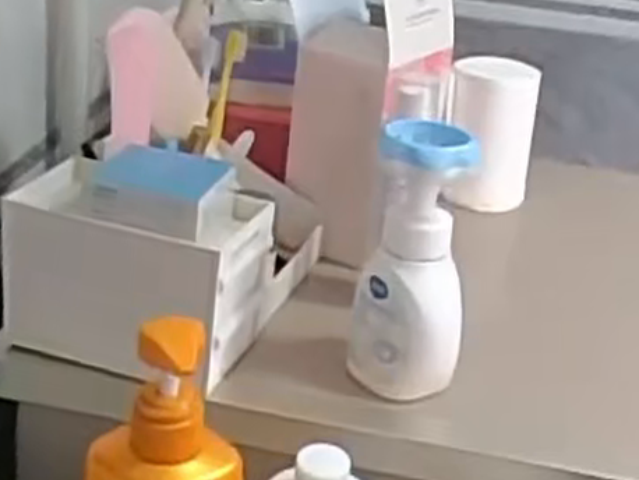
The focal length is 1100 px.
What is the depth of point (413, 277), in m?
0.712
